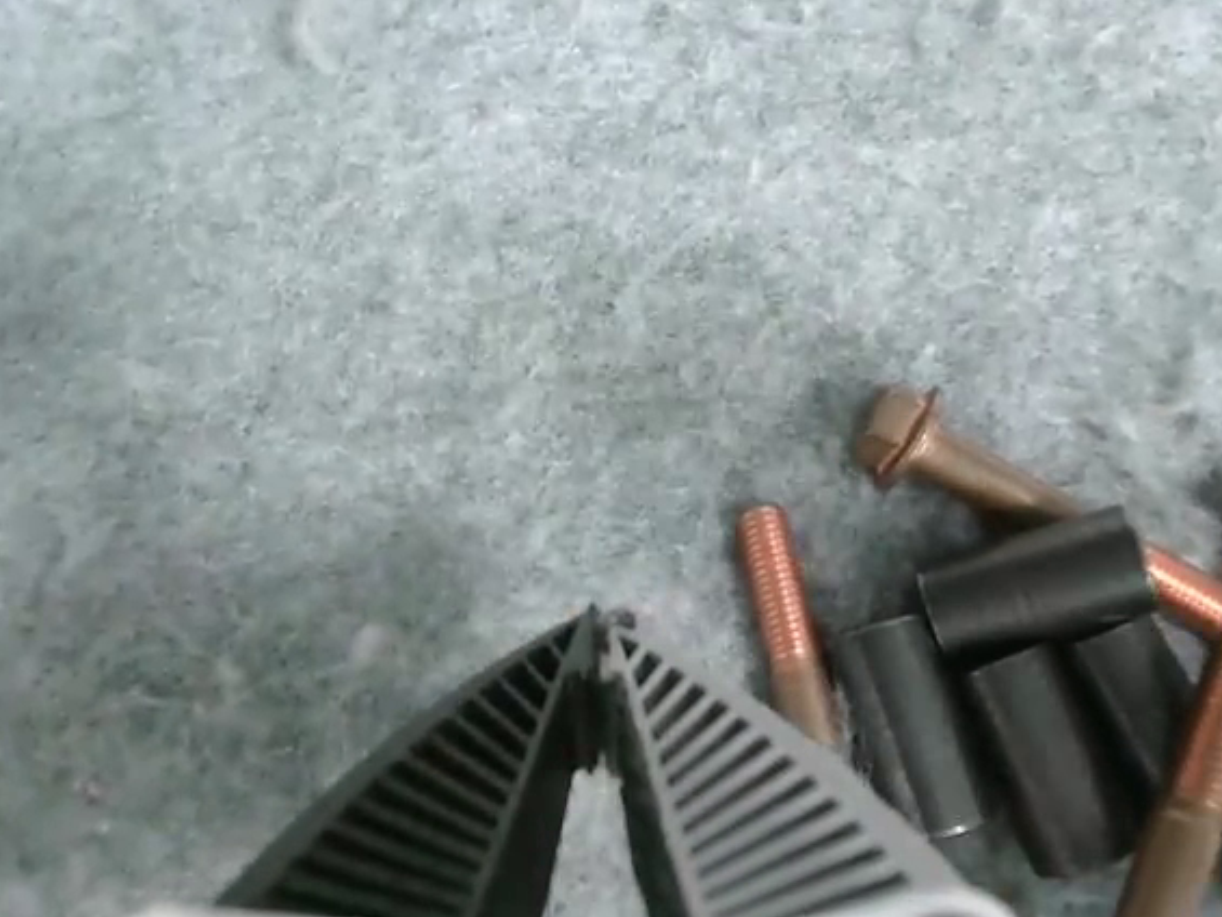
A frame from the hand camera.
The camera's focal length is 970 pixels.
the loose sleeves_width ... 17 millimeters
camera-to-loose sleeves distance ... 154 millimeters
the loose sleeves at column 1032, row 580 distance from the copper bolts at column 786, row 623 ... 39 millimeters
